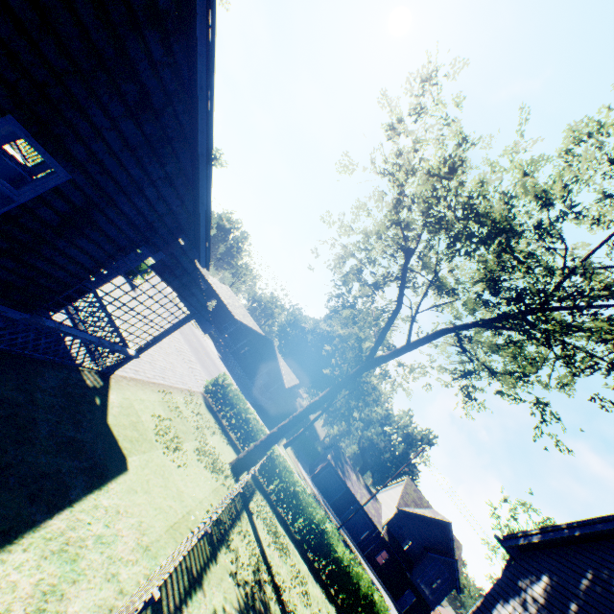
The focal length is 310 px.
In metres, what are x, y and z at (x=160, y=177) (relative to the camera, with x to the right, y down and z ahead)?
(-2.66, -2.35, 5.59)

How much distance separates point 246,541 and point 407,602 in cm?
4049

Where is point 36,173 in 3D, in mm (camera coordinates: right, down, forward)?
(-7381, -3658, 8391)

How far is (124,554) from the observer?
19.4ft

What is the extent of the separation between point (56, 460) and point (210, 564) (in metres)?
5.08

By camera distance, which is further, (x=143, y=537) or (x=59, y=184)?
(x=143, y=537)

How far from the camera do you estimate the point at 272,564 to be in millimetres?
11648

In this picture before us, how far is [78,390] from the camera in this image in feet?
26.1

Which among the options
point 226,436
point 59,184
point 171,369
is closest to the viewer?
point 59,184

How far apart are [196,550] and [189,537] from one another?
1.43 metres

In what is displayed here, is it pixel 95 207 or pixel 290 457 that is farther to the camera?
pixel 290 457

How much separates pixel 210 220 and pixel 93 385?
624 centimetres

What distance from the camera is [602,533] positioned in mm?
7520

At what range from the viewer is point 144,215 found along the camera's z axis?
6.00m

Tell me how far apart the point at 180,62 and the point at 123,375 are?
32.8 feet

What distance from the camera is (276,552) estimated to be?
42.9 ft

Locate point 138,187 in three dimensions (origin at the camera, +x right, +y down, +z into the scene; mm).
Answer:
(-2995, -2125, 5461)

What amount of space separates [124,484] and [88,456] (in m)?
1.11

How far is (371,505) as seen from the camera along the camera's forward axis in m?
41.7

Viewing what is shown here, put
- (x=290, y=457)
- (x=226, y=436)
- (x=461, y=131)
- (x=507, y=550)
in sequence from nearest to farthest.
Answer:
(x=507, y=550)
(x=461, y=131)
(x=226, y=436)
(x=290, y=457)

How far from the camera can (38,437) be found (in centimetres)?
589

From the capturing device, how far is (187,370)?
19562mm

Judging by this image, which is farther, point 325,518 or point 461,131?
point 325,518
